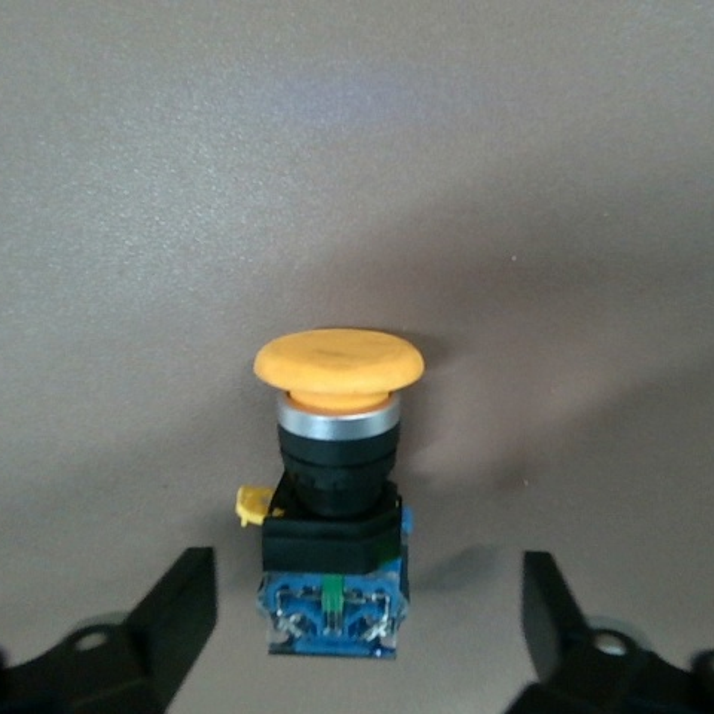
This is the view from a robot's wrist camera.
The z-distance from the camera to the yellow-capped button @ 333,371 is 0.13 m.
